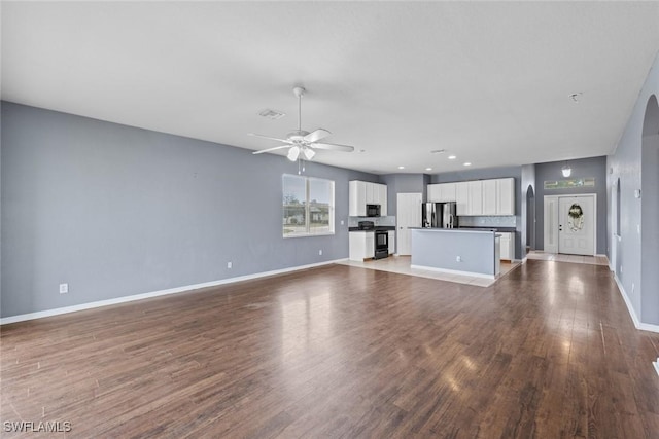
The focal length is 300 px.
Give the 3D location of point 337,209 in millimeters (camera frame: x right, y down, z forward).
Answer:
(216, -287, 8367)

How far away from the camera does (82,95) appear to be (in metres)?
3.48

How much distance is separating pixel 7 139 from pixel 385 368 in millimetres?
5099

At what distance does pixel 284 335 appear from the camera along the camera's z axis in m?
3.33

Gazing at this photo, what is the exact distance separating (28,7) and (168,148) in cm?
314

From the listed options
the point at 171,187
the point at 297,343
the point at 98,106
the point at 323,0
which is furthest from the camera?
the point at 171,187

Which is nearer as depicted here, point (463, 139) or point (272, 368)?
point (272, 368)

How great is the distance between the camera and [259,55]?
258 centimetres

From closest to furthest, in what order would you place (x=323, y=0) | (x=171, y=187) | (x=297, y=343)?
(x=323, y=0) → (x=297, y=343) → (x=171, y=187)

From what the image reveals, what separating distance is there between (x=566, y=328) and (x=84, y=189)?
6.48m

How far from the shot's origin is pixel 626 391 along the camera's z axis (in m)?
2.23

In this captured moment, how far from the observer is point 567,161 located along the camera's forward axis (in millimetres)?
9391

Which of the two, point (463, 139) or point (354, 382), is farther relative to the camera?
point (463, 139)

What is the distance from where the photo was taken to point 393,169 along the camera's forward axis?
8.80m

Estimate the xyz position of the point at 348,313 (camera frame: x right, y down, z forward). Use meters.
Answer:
(0.26, 1.27, 4.06)

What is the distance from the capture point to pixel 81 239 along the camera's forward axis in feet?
13.8

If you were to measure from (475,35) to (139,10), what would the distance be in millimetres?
2421

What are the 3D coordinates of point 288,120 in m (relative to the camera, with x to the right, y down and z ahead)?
(-0.59, -1.43, 4.34)

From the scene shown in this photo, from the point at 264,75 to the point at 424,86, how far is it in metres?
1.68

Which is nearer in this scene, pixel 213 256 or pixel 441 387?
pixel 441 387

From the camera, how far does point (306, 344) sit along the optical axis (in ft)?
10.1

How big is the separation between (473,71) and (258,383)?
3.37 meters

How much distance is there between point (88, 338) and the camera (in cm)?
327
